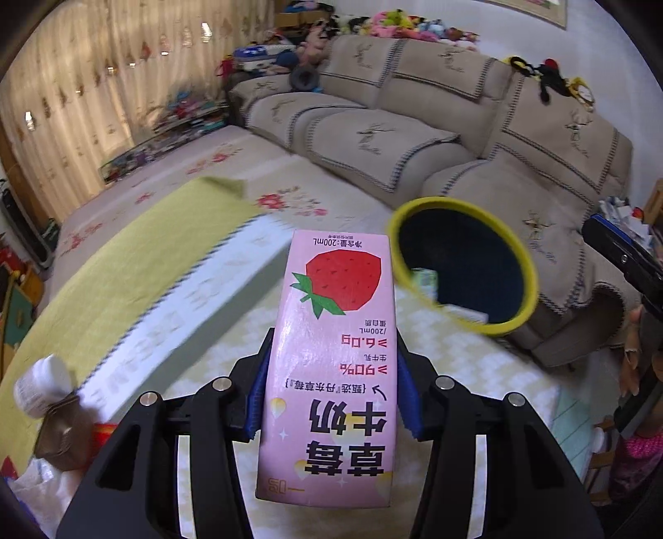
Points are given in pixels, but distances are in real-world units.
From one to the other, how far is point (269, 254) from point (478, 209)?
35.3 centimetres

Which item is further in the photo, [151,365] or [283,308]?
[151,365]

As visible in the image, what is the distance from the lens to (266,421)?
7.6 cm

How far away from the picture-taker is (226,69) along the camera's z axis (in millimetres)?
1617

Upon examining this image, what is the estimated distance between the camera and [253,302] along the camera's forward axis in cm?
19.9

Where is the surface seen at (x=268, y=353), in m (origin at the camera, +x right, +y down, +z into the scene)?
(-0.024, 0.031, 0.094)

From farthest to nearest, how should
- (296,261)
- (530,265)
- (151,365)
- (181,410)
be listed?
1. (530,265)
2. (151,365)
3. (296,261)
4. (181,410)

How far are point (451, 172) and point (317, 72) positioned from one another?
5.020ft

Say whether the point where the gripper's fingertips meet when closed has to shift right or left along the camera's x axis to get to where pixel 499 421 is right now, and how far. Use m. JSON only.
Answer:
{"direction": "right", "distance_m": 0.054}

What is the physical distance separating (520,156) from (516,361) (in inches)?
47.49

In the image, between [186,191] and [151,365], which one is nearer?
[151,365]

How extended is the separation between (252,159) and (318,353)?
1604 millimetres

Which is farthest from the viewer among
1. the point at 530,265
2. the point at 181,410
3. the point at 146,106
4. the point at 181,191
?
the point at 146,106

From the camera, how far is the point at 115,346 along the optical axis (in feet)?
0.54

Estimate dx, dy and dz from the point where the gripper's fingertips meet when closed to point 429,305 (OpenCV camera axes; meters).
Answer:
(0.084, -0.008, 0.069)

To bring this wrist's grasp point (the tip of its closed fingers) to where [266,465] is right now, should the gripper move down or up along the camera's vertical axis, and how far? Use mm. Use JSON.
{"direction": "down", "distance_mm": 31}

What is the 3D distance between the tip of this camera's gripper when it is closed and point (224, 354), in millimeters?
91

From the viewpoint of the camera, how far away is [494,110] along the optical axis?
90.2cm

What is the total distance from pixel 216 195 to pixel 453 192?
799mm

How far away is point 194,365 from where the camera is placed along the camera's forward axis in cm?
16.3

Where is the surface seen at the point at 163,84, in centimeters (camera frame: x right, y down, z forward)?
(-155.7, -177.1, 149.5)

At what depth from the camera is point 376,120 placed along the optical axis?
108.1cm

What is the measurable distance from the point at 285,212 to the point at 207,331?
962 mm

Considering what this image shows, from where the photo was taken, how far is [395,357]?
0.09 meters

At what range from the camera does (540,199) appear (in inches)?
29.24

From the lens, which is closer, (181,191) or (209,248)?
(209,248)

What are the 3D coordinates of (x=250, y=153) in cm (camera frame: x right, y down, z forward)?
(-51.7, -78.6, 148.2)
